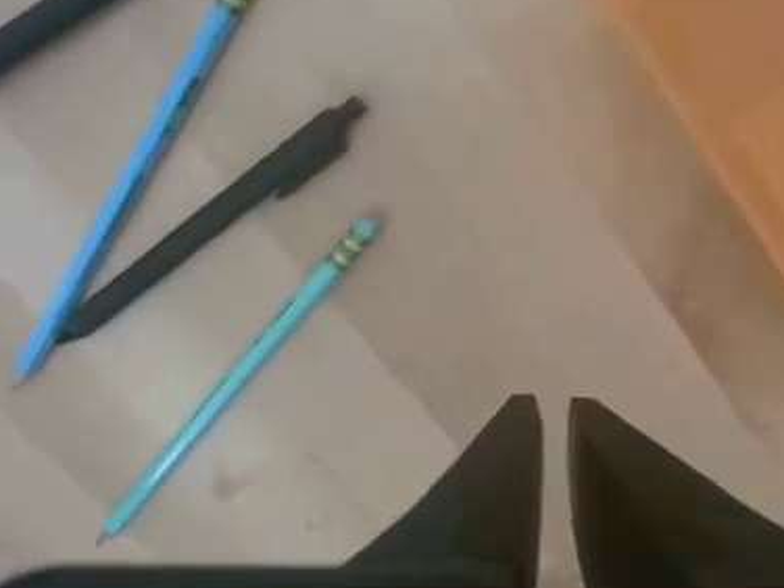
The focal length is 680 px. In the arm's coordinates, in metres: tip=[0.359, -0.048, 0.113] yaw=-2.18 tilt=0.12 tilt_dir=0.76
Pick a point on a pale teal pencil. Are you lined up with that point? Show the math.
Pale teal pencil: pixel (363, 232)
Spot straight below the gripper: (568, 259)
Gap right in the picture ≈ -0.067 m
Gap up in the picture ≈ 0.008 m
Picture right, in the arm's axes = (cos(yaw), sin(yaw)) = (cos(-2.18), sin(-2.18)) = (-0.572, -0.820)
Picture up, in the arm's axes = (-sin(yaw), cos(yaw)) = (0.820, -0.572)
Move = gap right × picture right + gap up × picture up = -0.067 × (-0.572, -0.820) + 0.008 × (0.820, -0.572) = (0.045, 0.050) m
Goal = tip + move = (0.359, -0.048) + (0.045, 0.050) = (0.404, 0.002) m
Distance to move = √(0.045² + 0.050²) = 0.067 m
Lined up (within 0.02 m)? 0.067 ≥ 0.02, so no
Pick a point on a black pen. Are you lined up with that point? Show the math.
Black pen: pixel (313, 149)
Spot straight below the gripper: (568, 259)
Gap right in the picture ≈ -0.081 m
Gap up in the picture ≈ 0.035 m
Picture right, in the arm's axes = (cos(yaw), sin(yaw)) = (cos(-2.18), sin(-2.18)) = (-0.572, -0.820)
Picture up, in the arm's axes = (-sin(yaw), cos(yaw)) = (0.820, -0.572)
Move = gap right × picture right + gap up × picture up = -0.081 × (-0.572, -0.820) + 0.035 × (0.820, -0.572) = (0.075, 0.046) m
Goal = tip + move = (0.359, -0.048) + (0.075, 0.046) = (0.434, -0.002) m
Distance to move = √(0.075² + 0.046²) = 0.088 m
Lined up (within 0.02 m)? 0.088 ≥ 0.02, so no
